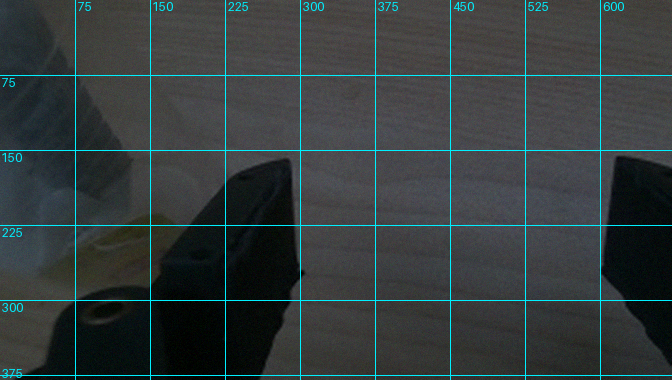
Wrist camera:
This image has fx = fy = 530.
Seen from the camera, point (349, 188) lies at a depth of 0.15 m.
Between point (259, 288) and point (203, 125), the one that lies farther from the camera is point (203, 125).
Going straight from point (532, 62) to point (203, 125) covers 0.10 m.
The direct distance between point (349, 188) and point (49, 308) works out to 0.09 m.
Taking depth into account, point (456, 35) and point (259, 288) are 0.11 m apart.
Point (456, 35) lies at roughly 0.16 m from the camera.
